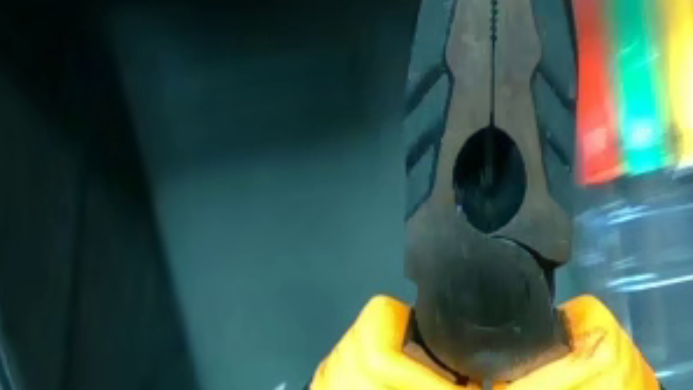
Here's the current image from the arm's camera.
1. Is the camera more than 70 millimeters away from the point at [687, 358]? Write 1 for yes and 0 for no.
1
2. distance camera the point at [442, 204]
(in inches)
Approximately 2.9 inches.
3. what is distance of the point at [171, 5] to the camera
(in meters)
Close to 0.172 meters.
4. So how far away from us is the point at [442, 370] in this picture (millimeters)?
The point at [442, 370] sits about 78 millimeters away.
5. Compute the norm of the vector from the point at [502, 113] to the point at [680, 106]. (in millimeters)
roughly 107 millimeters
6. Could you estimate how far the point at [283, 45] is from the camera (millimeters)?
Approximately 175 millimeters.
